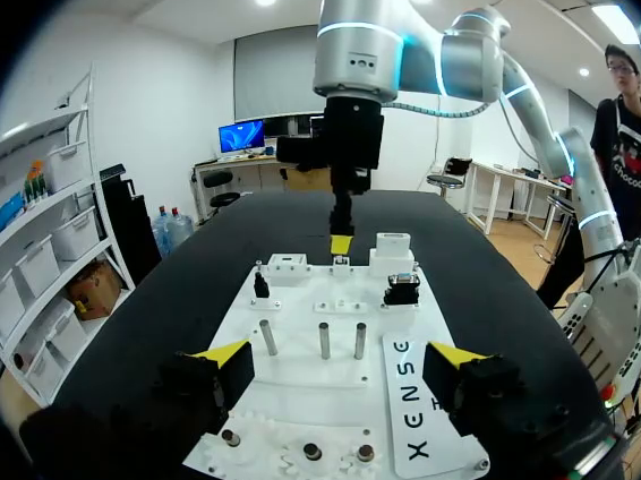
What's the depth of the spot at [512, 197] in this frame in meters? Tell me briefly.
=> The spot at [512, 197] sits about 2.536 m away.
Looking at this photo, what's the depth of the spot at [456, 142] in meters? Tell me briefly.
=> That's 2.447 m.
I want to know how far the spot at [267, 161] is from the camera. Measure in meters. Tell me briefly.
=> Maybe 2.401 m.
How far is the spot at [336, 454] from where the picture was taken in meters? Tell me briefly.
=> It's about 0.111 m away.
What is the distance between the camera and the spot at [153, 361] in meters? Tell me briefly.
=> It's roughly 0.192 m from the lens.
